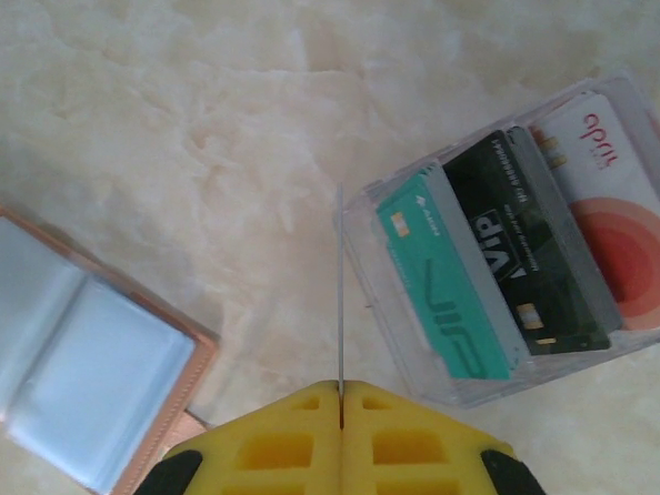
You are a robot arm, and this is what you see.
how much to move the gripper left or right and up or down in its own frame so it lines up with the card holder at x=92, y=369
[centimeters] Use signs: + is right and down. (-13.0, 9.0)
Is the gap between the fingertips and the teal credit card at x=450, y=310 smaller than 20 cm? yes
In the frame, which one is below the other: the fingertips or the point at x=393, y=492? the point at x=393, y=492
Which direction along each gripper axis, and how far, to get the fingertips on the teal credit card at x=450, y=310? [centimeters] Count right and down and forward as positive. (4.7, 3.2, 8.1)
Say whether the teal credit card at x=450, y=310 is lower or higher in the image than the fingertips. higher
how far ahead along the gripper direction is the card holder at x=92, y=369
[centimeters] 11.0
